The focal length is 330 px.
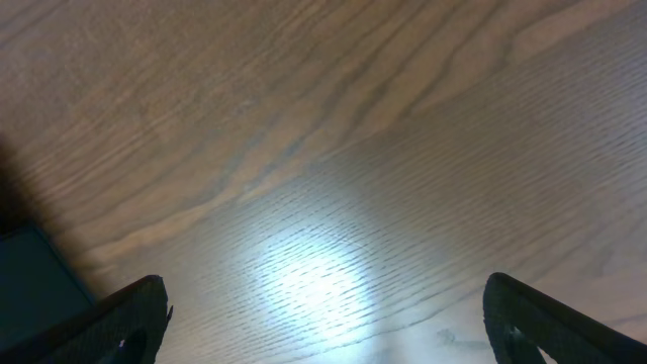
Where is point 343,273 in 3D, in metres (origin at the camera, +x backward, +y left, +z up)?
(-0.278, -0.019, -0.079)

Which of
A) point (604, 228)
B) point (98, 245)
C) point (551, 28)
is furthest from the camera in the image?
point (98, 245)

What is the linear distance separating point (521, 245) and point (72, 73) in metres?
0.37

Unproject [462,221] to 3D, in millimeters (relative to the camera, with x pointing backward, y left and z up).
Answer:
(-252, -110, -32)

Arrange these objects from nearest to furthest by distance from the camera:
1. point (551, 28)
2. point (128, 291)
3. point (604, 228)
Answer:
point (128, 291) → point (551, 28) → point (604, 228)

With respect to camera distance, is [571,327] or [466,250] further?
[466,250]

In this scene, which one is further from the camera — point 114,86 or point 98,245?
point 98,245

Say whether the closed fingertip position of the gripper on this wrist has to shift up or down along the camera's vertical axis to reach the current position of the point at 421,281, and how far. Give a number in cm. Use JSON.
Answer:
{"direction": "down", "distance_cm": 4.9}

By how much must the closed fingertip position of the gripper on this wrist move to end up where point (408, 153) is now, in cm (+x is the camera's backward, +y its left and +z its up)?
(-14.7, -6.5, 5.5)

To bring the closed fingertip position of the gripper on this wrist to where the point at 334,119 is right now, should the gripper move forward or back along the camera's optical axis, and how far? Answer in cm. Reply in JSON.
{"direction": "forward", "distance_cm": 14.6}

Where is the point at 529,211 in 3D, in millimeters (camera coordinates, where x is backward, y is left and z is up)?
(-244, -156, -23)

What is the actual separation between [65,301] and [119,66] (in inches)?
8.39

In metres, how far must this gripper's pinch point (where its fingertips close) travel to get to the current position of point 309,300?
0.21

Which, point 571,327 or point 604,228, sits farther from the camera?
point 604,228

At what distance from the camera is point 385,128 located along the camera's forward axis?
0.783ft

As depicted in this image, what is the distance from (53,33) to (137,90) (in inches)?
2.93

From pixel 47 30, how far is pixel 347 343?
1.159ft

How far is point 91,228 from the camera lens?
0.29 meters

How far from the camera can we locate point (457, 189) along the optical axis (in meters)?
0.25

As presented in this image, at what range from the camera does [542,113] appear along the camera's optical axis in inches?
8.80

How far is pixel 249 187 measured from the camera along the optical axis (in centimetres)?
26.4

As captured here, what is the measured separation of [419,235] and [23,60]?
339mm

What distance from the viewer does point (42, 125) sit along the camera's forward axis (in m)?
0.27

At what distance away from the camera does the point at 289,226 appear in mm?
270

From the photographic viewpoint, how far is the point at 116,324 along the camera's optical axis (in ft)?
0.25

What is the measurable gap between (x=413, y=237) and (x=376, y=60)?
0.14m

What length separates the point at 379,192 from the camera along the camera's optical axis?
253 millimetres
